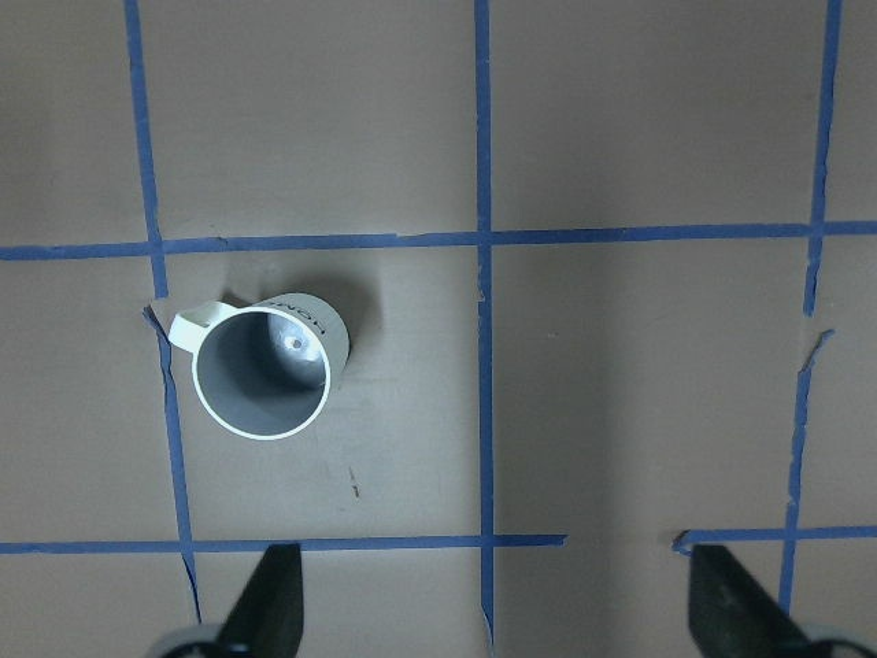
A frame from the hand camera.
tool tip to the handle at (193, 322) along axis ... 26 cm
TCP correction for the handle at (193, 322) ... Left by 18 cm; up by 3 cm
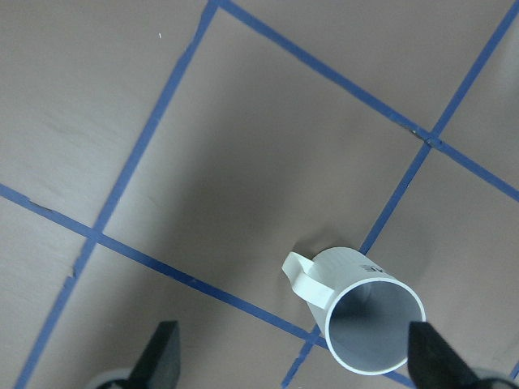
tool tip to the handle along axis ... 14 cm
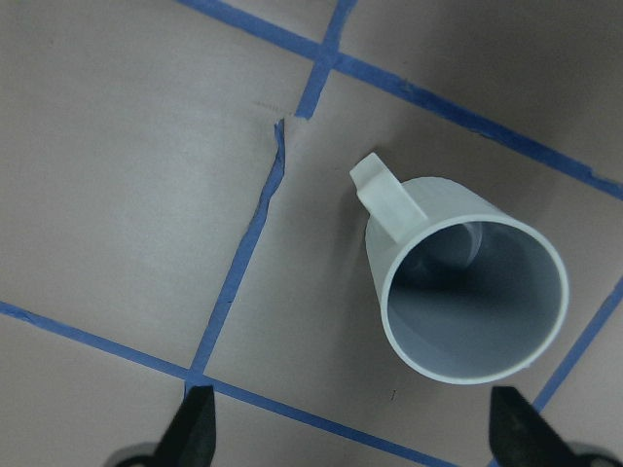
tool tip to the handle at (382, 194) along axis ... 5 cm
